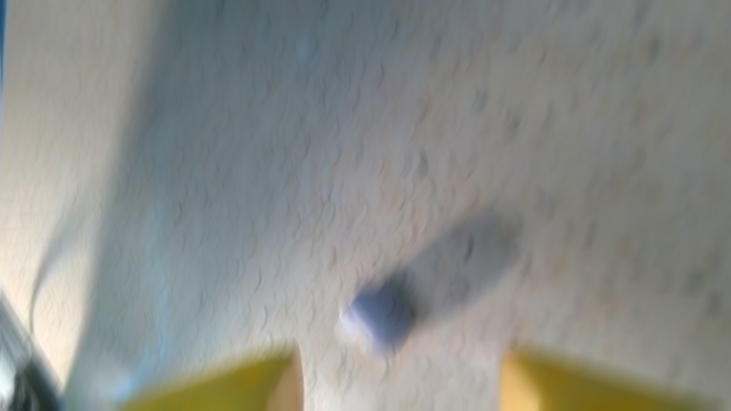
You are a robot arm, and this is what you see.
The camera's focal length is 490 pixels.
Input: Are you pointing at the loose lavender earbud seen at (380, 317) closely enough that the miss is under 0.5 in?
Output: no
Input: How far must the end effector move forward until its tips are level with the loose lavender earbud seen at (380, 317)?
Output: approx. 1.8 in
